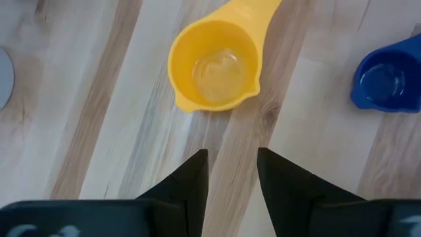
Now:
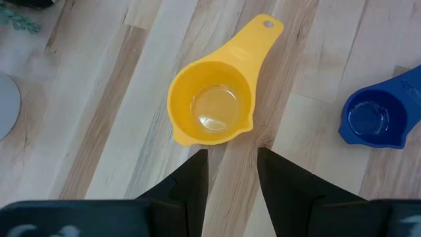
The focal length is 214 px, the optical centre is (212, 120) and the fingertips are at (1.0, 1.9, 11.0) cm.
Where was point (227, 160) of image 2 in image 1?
[232, 129]
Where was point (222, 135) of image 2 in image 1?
[227, 101]
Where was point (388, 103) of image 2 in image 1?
[405, 65]
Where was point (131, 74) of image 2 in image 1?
[128, 40]
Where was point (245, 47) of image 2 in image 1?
[251, 2]
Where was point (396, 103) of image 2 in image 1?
[414, 64]
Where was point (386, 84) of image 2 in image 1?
[405, 44]
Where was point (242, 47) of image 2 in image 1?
[248, 3]
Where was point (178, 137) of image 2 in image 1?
[181, 103]
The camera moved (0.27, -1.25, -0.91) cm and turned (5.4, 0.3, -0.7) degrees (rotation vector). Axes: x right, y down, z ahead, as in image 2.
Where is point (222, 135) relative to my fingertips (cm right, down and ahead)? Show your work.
In image 1: (227, 101)
Lens distortion: small
With the camera's turn undone = (227, 101) rotated by (-5.4, -0.3, 0.7) degrees = (226, 121)
Disparity in y = 121 - 135 = -14 px
Pixels from centre = 121 - 120 = 1 px
Depth = (focal length * move down - pixels from centre * move ahead) / disparity = (214 * (-1.25) - 1 * (-0.91)) / (-14) = (-267.5 - (-0.91)) / (-14) = -266.59 / (-14) = 19.0 cm
Right of the camera = (x - centre x) * depth / focal length = (222 - 212) * 19.0 / 214 = 0.9 cm
Down from the camera = (y - centre y) * depth / focal length = (135 - 120) * 19.0 / 214 = 1.3 cm
From the fingertips = (right, down, depth) - fingertips = (0.9, 1.3, 19.0) - (1.0, 1.9, 11.0) = (-0.1, -0.6, 8.0) cm
Between the fingers? no
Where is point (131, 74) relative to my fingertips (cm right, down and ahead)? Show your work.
In image 1: (128, 40)
Lens distortion: small
With the camera's turn undone = (128, 40) rotated by (-5.4, -0.3, 0.7) degrees = (130, 61)
Disparity in y = 61 - 74 = -13 px
Pixels from centre = 61 - 120 = -59 px
Depth = (focal length * move down - pixels from centre * move ahead) / disparity = (214 * (-1.25) - (-59) * (-0.91)) / (-13) = (-267.5 - 53.69) / (-13) = -321.19 / (-13) = 24.7 cm
Right of the camera = (x - centre x) * depth / focal length = (131 - 212) * 24.7 / 214 = -9.3 cm
Down from the camera = (y - centre y) * depth / focal length = (74 - 120) * 24.7 / 214 = -5.3 cm
From the fingertips = (right, down, depth) - fingertips = (-9.3, -5.3, 24.7) - (1.0, 1.9, 11.0) = (-10.3, -7.2, 13.7) cm
Between the fingers? no
